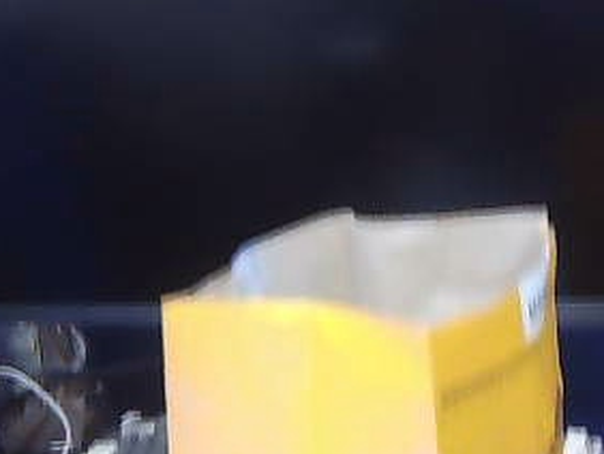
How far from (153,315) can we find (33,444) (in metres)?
0.21

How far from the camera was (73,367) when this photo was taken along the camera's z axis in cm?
90.8

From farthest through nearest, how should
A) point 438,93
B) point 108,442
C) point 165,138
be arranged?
1. point 108,442
2. point 165,138
3. point 438,93

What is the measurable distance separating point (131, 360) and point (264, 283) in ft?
1.85

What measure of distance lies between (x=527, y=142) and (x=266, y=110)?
191 mm

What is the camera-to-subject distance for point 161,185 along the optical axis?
75.2 cm

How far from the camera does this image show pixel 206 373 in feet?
1.01

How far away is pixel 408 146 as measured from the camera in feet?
2.15

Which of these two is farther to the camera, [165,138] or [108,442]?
[108,442]

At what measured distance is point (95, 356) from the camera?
3.018 ft

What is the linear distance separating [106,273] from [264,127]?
0.19m

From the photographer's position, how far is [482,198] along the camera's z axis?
63.9 cm

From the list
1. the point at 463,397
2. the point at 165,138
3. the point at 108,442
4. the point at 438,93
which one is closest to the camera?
the point at 463,397

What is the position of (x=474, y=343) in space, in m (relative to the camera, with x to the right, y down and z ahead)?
(0.050, 0.034, 0.281)

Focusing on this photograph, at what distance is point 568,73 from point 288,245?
27.4cm

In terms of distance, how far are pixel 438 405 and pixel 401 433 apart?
1.5 centimetres

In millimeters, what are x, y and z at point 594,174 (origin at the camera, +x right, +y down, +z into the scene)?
(184, -33, 604)

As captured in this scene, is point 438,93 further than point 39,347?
No

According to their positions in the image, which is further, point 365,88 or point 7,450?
point 7,450

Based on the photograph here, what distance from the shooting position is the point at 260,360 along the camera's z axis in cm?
30.0

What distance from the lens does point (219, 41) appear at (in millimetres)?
701

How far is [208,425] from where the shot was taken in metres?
0.31

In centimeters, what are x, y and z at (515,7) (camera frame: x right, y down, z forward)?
(13.4, -13.8, 60.2)
